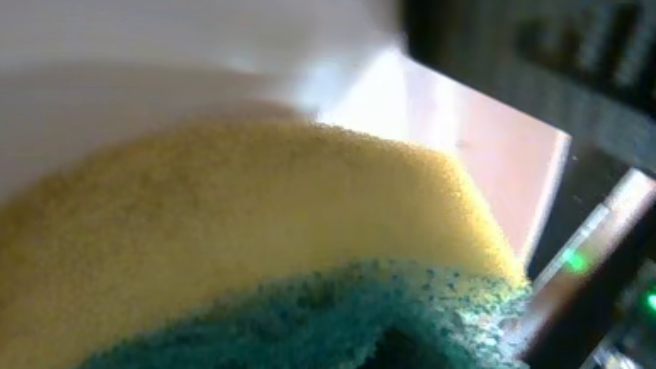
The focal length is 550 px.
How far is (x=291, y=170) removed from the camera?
0.207 ft

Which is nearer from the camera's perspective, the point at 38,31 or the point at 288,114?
the point at 38,31

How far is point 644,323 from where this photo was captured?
15.38 inches

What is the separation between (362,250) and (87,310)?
0.098 feet

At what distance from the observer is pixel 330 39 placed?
7.5cm

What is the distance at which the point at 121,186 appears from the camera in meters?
0.058

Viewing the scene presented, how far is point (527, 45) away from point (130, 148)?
5.1 cm

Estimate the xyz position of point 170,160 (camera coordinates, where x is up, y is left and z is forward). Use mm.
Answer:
(3, 18, 61)

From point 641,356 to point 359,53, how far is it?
15.35 inches

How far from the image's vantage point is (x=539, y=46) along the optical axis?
0.074 metres

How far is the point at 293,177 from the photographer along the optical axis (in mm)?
63

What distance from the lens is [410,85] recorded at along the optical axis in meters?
0.093

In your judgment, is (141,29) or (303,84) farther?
(303,84)

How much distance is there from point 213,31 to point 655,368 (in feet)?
1.365

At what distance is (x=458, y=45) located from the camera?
0.079 m

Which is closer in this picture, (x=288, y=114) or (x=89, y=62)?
(x=89, y=62)

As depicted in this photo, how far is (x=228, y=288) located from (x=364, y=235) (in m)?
0.016

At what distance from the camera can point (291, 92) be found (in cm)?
7.5

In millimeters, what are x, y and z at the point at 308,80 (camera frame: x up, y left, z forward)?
(14, 3, 76)

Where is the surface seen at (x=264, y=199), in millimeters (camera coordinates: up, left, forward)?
(-2, 7, 60)

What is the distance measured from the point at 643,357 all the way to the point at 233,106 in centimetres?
40.4
